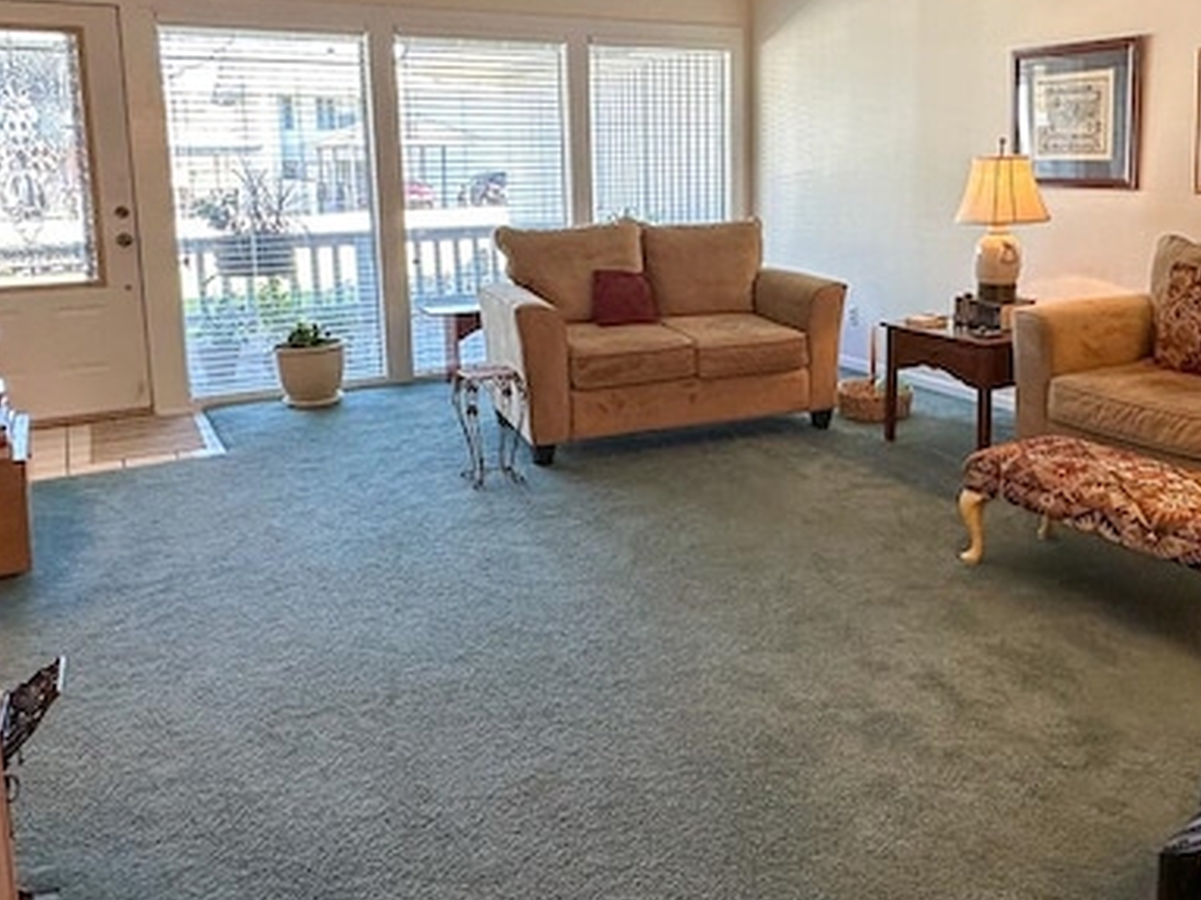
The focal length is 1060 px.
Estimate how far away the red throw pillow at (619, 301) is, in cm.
485.2
